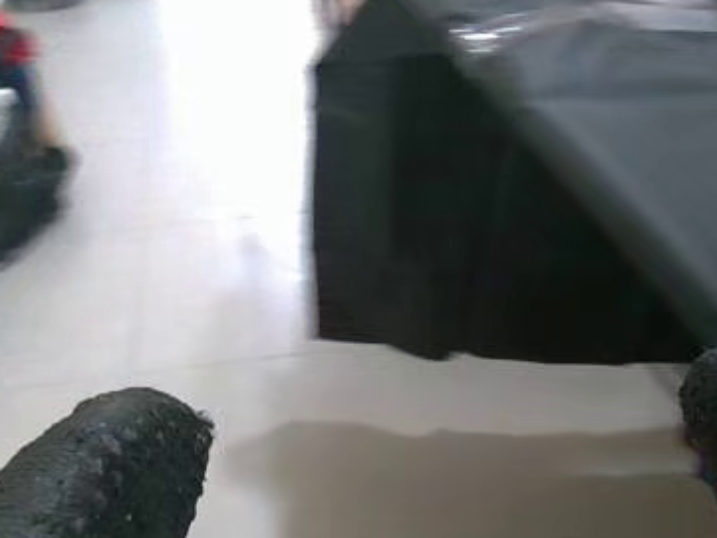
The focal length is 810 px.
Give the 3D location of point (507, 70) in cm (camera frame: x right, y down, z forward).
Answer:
(8.6, -11.2, 47.5)

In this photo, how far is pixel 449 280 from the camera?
2.808 feet

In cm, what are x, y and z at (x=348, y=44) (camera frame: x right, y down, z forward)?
(-0.7, -20.4, 77.4)

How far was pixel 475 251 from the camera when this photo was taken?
2.698ft

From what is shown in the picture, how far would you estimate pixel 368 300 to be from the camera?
0.916 m

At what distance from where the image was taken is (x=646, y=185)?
1.118 ft

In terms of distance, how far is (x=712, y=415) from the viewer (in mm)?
94

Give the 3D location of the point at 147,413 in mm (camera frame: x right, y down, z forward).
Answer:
(-23, 16, 91)

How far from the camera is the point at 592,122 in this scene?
0.400m

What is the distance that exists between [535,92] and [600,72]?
48 mm

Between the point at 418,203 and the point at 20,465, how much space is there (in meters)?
0.749

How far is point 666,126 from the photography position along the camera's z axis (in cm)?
39.3

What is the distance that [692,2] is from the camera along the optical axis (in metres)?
0.588

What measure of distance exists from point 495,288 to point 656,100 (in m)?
0.431

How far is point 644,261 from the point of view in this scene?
1.019 ft
